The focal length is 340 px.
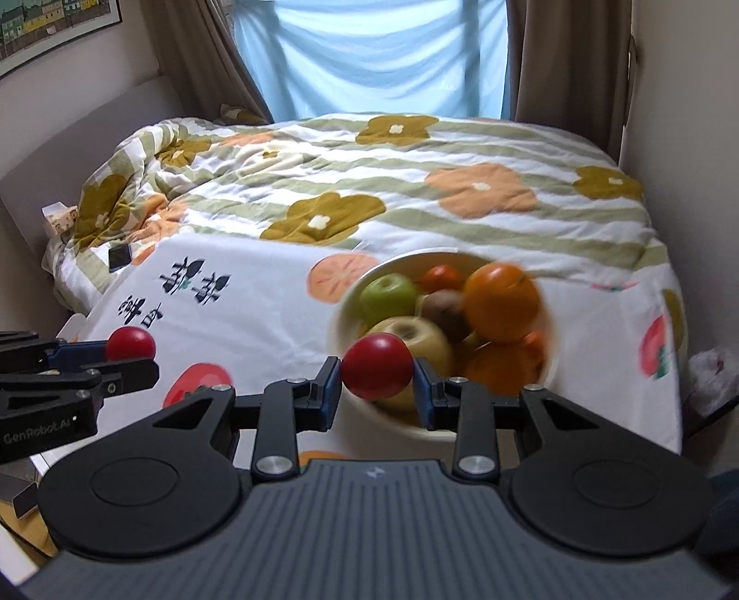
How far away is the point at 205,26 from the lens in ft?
3.823

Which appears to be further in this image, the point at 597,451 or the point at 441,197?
the point at 441,197

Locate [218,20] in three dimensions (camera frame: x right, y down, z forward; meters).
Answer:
(-0.744, -1.258, 1.158)

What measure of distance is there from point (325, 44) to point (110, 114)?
1.038 m

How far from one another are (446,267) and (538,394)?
251mm

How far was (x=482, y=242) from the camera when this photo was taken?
67.9 centimetres

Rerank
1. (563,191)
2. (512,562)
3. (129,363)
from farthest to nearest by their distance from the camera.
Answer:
(563,191), (129,363), (512,562)

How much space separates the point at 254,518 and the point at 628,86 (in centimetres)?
149.7

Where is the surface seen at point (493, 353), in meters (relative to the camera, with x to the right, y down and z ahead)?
(0.085, 0.050, 0.232)

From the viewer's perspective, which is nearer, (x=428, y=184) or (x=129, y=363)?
(x=129, y=363)

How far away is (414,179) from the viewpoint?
871 mm

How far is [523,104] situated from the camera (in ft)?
3.818

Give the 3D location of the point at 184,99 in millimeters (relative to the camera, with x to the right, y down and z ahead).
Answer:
(-1016, -991, 1456)

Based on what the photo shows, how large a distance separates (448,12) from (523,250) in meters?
1.168

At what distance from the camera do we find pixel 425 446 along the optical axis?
0.795ft

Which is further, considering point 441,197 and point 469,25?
point 469,25

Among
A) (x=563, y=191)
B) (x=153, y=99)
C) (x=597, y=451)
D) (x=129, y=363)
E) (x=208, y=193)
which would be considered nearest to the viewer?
(x=597, y=451)

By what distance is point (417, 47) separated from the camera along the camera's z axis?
1.243m

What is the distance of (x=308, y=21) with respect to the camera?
4.042 ft

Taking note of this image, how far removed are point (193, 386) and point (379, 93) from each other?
151.5cm

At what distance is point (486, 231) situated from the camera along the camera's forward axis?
0.705 meters

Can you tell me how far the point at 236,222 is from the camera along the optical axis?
2.853 ft

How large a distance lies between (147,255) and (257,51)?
1.455 metres
